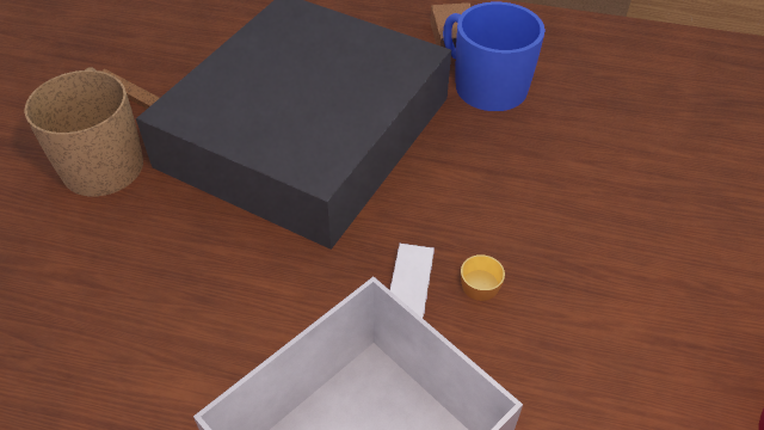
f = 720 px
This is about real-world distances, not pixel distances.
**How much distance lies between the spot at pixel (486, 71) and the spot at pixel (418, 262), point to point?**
9.6 in

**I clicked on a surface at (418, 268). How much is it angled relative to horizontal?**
0 deg

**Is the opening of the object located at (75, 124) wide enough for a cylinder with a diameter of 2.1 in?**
yes

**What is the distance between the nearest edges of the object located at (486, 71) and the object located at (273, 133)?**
0.4 in

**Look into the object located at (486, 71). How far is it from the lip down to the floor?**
3.2 in

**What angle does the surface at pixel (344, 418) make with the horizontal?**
0 deg

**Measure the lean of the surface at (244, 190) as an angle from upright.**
0 deg

